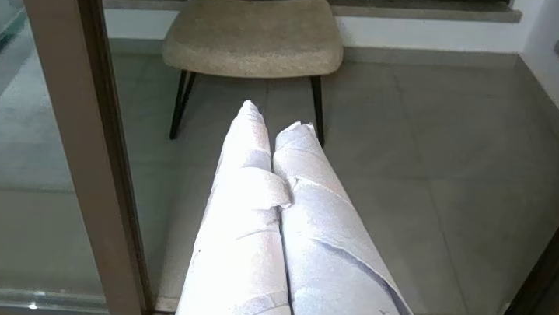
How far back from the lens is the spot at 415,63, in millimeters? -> 2431 millimeters from the camera.
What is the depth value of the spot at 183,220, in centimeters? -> Looks like 164.2 centimeters.
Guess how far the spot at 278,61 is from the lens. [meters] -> It's roughly 1.764 meters from the lens.
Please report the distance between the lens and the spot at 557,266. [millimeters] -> I'd estimate 1086 millimeters.
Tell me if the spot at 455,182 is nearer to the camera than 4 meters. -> Yes
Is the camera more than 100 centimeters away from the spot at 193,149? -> Yes
